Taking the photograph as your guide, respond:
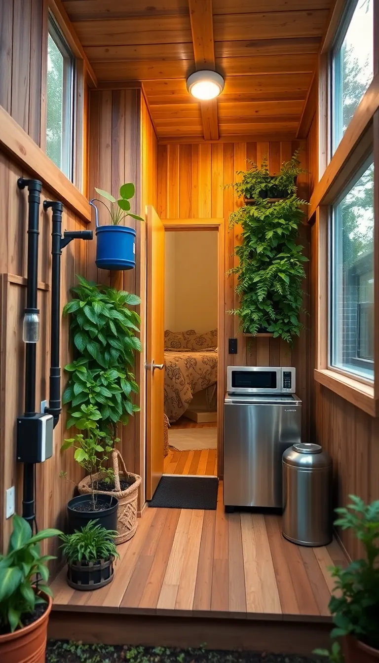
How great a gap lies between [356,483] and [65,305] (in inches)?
68.9

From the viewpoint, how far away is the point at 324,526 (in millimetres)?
2373

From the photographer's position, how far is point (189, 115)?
3.18 meters

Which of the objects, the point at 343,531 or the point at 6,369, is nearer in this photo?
the point at 6,369

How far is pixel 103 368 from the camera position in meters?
2.49

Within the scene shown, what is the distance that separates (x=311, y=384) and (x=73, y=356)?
6.06ft

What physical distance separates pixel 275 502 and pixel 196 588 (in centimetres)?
95

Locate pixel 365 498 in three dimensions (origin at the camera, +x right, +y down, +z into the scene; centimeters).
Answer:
(79, 75, 190)

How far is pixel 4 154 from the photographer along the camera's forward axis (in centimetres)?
167

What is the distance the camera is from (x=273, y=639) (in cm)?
179

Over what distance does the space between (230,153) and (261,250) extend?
102cm

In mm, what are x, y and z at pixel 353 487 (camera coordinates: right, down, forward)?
(814, 775, 2113)

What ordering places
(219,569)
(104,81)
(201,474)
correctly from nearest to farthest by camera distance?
1. (219,569)
2. (104,81)
3. (201,474)

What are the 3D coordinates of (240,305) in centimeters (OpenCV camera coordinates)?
(41, -21, 338)

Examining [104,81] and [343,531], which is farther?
[104,81]

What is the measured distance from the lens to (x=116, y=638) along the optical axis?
183 cm

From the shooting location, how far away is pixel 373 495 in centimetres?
178

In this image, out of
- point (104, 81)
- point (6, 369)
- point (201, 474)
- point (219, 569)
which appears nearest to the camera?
point (6, 369)

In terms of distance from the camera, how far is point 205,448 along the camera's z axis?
14.3 ft

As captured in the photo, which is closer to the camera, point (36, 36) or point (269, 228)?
point (36, 36)

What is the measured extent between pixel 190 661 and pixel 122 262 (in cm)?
196

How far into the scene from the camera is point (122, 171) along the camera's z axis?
9.20 ft

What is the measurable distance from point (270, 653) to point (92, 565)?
2.79 ft
